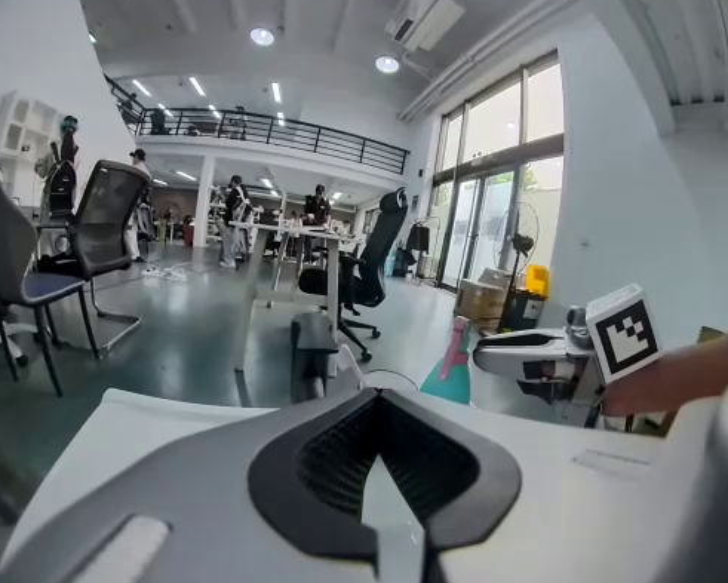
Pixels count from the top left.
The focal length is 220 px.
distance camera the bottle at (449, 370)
0.24 meters
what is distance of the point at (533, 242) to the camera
1.83 meters
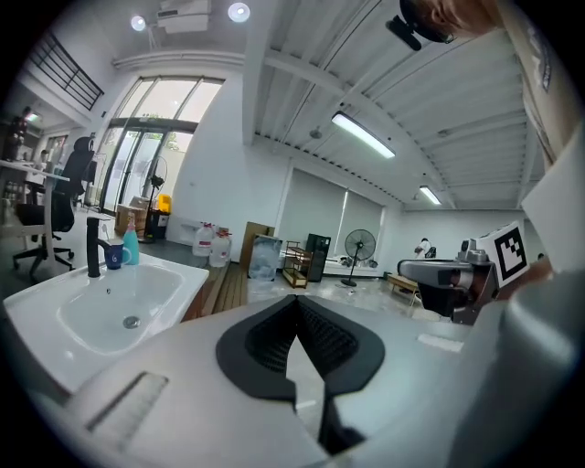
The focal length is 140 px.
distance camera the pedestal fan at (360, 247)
3.25 meters
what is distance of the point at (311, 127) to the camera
2.07 meters
